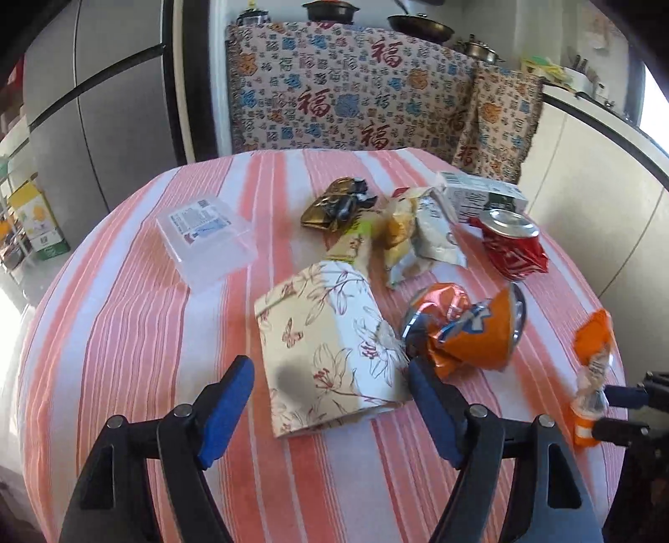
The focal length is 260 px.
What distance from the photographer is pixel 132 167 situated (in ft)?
2.278

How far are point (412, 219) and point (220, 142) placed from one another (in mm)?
852

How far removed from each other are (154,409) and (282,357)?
0.089 metres

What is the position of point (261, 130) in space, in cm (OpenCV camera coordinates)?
(-25.2, -57.7, 78.8)

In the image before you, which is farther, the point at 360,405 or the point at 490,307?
the point at 490,307

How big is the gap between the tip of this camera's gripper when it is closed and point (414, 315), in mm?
52

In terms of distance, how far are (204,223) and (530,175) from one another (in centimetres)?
101.5

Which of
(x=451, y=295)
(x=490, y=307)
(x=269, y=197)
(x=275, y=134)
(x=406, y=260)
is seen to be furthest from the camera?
(x=275, y=134)

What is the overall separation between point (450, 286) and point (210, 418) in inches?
5.61

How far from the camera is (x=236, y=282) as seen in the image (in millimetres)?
183

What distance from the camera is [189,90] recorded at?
55.4cm

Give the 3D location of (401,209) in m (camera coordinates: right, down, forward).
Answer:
(0.055, -0.062, 0.189)

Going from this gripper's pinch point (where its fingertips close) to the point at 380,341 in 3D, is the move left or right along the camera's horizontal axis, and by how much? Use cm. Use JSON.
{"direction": "right", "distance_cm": 2.3}

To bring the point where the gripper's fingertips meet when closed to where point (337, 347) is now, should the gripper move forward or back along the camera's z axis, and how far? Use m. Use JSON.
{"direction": "back", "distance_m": 0.022}

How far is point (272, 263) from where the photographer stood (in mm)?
199

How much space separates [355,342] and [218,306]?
0.106 m

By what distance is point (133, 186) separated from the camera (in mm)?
754

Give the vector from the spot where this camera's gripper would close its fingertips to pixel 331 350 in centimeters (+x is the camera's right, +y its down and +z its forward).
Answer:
(0.1, -0.8, -2.2)

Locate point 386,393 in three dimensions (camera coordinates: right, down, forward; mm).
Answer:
(23, 43, 99)

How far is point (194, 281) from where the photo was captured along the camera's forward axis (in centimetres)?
17.0

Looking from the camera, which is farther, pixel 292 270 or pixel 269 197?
pixel 269 197

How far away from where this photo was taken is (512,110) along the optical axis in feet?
1.942

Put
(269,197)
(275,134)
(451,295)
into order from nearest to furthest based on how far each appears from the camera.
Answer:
(451,295) → (269,197) → (275,134)

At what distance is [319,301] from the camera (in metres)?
0.123

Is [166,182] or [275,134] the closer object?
[166,182]

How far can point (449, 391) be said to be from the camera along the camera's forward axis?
8.2 cm

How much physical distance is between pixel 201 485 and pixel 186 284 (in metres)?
0.162
